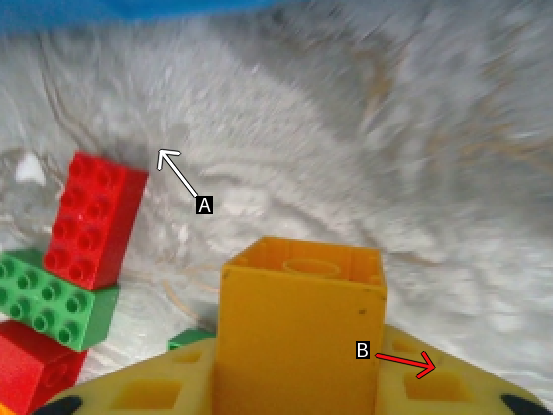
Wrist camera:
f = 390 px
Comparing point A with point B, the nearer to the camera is point B.
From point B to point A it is 0.17 m.
